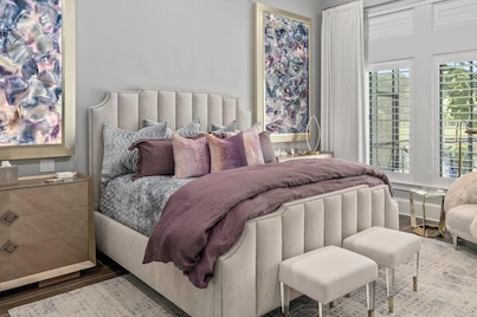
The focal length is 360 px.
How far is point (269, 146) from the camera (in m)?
3.895
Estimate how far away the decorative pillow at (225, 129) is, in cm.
428.9
